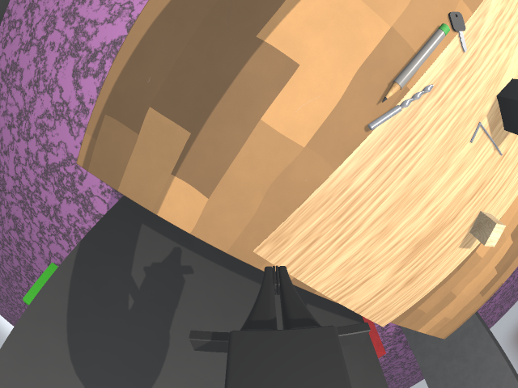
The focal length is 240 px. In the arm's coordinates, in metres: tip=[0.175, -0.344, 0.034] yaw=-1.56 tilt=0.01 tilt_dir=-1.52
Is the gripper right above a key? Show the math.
Key: at (458, 27)
Spot straight below the gripper: (268, 209)
Offset right in the picture ≈ 0.204 m
Offset up in the picture ≈ 0.208 m
Picture right, in the arm's axes = (cos(yaw), sin(yaw)) = (cos(-1.56), sin(-1.56)) = (0.011, -1.000)
Picture up, in the arm's axes = (-sin(yaw), cos(yaw)) = (1.000, 0.011)
Move = offset right × picture right + offset up × picture up = 0.204 × (0.011, -1.000) + 0.208 × (1.000, 0.011) = (0.210, -0.202) m
Goal = tip + move = (0.175, -0.344) + (0.210, -0.202) = (0.385, -0.546) m
Distance to move = √(0.210² + (-0.202)²) = 0.291 m
Lined up (within 0.02 m)? 0.291 ≥ 0.02, so no
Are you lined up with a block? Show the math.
Block: at (487, 229)
Spot straight below the gripper: (268, 209)
Offset right in the picture ≈ 0.311 m
Offset up in the picture ≈ -0.032 m
Picture right, in the arm's axes = (cos(yaw), sin(yaw)) = (cos(-1.56), sin(-1.56)) = (0.011, -1.000)
Picture up, in the arm's axes = (-sin(yaw), cos(yaw)) = (1.000, 0.011)
Move = offset right × picture right + offset up × picture up = 0.311 × (0.011, -1.000) + (-0.032) × (1.000, 0.011) = (-0.029, -0.311) m
Goal = tip + move = (0.175, -0.344) + (-0.029, -0.311) = (0.146, -0.655) m
Distance to move = √((-0.029)² + (-0.311)²) = 0.312 m
Lined up (within 0.02 m)? 0.312 ≥ 0.02, so no
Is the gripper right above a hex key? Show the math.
Hex key: at (488, 135)
Spot straight below the gripper: (268, 209)
Offset right in the picture ≈ 0.278 m
Offset up in the picture ≈ 0.092 m
Picture right, in the arm's axes = (cos(yaw), sin(yaw)) = (cos(-1.56), sin(-1.56)) = (0.011, -1.000)
Picture up, in the arm's axes = (-sin(yaw), cos(yaw)) = (1.000, 0.011)
Move = offset right × picture right + offset up × picture up = 0.278 × (0.011, -1.000) + 0.092 × (1.000, 0.011) = (0.095, -0.277) m
Goal = tip + move = (0.175, -0.344) + (0.095, -0.277) = (0.270, -0.621) m
Distance to move = √(0.095² + (-0.277)²) = 0.293 m
Lined up (within 0.02 m)? 0.293 ≥ 0.02, so no
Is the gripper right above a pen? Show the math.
Pen: at (418, 61)
Spot straight below the gripper: (268, 209)
Offset right in the picture ≈ 0.139 m
Offset up in the picture ≈ 0.154 m
Picture right, in the arm's axes = (cos(yaw), sin(yaw)) = (cos(-1.56), sin(-1.56)) = (0.011, -1.000)
Picture up, in the arm's axes = (-sin(yaw), cos(yaw)) = (1.000, 0.011)
Move = offset right × picture right + offset up × picture up = 0.139 × (0.011, -1.000) + 0.154 × (1.000, 0.011) = (0.156, -0.137) m
Goal = tip + move = (0.175, -0.344) + (0.156, -0.137) = (0.331, -0.481) m
Distance to move = √(0.156² + (-0.137)²) = 0.208 m
Lined up (within 0.02 m)? 0.208 ≥ 0.02, so no
